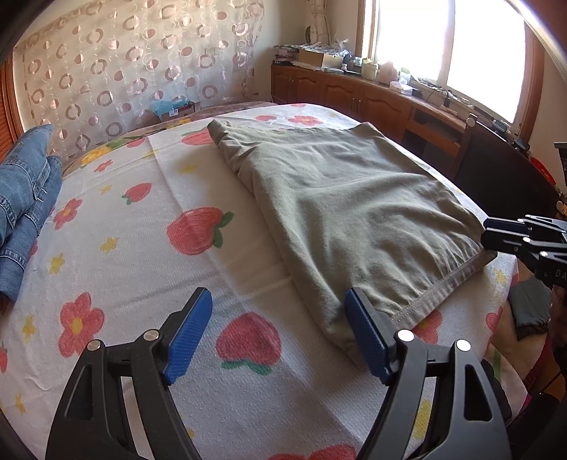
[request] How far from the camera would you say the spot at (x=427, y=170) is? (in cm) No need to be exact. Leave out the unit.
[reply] 23
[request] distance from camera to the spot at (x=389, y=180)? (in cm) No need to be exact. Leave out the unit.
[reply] 19
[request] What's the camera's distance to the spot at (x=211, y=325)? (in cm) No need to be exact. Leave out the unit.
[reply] 11
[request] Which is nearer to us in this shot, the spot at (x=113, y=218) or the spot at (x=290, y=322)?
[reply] spot at (x=290, y=322)
